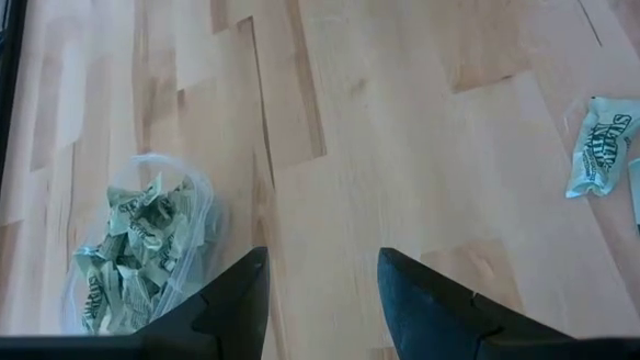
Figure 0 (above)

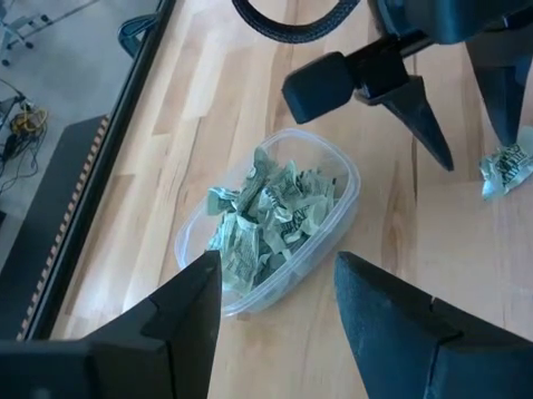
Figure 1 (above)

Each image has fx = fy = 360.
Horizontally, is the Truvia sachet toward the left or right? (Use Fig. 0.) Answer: Right.
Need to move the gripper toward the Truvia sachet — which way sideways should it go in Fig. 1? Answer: Right.
